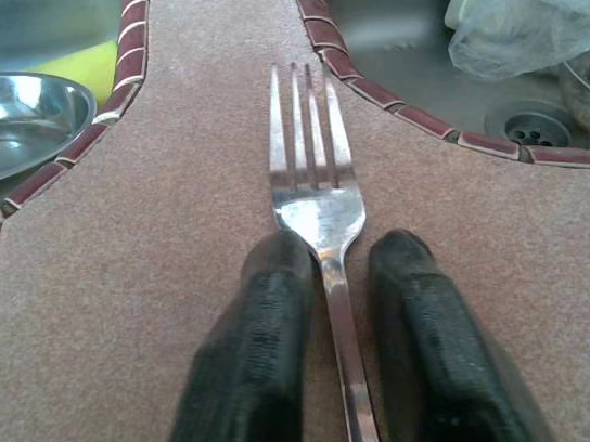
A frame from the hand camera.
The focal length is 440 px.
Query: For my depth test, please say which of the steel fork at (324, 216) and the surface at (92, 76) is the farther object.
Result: surface at (92, 76)
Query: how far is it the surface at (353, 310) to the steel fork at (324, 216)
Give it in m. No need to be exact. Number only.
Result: 0.03
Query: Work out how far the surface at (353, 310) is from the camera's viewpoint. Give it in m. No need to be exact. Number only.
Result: 0.11
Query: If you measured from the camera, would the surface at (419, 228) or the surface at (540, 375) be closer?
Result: surface at (540, 375)
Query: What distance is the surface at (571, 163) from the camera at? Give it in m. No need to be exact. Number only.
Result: 0.12
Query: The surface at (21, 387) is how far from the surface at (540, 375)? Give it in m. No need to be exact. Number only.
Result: 0.11
